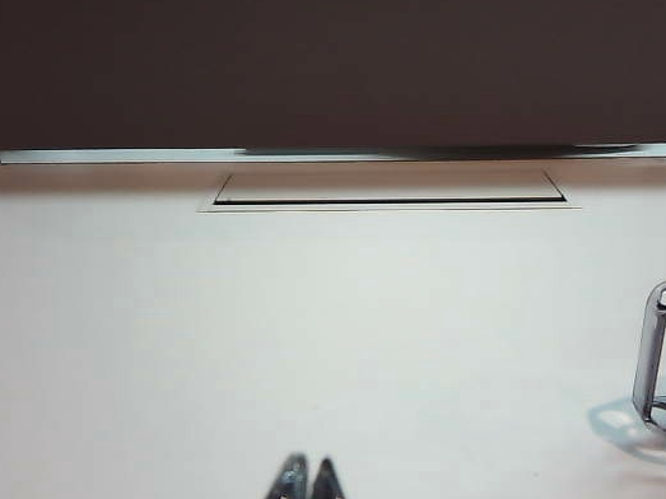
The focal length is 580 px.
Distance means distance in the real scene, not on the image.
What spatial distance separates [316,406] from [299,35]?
0.447m

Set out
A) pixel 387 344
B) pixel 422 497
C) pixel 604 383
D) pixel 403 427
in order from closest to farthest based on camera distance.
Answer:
pixel 422 497 < pixel 403 427 < pixel 604 383 < pixel 387 344

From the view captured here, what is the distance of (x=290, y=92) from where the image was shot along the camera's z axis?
67.7cm

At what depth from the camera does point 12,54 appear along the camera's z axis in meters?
0.676

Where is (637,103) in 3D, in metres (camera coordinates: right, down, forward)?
(0.355, -0.170, 0.658)

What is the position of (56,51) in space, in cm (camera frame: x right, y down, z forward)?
(-30.8, -22.2, 67.1)

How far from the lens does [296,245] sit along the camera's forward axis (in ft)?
1.745

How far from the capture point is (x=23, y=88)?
697mm

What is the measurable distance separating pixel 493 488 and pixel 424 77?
491mm

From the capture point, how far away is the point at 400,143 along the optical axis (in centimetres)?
70.2

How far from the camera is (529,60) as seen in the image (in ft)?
2.103

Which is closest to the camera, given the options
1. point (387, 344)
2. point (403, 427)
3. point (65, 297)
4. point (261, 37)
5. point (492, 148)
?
point (403, 427)

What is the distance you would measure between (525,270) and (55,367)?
1.163 feet

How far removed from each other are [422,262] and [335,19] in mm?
306

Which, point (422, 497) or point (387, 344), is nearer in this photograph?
point (422, 497)

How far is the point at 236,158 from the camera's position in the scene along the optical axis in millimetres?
745

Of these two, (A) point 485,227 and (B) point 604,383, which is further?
(A) point 485,227

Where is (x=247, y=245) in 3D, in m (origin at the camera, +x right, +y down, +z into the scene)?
(-0.078, -0.004, 0.537)

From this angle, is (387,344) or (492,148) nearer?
(387,344)

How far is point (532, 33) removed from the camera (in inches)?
24.63

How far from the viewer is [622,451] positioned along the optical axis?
300mm

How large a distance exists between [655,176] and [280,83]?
17.49 inches

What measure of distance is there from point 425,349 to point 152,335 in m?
0.192
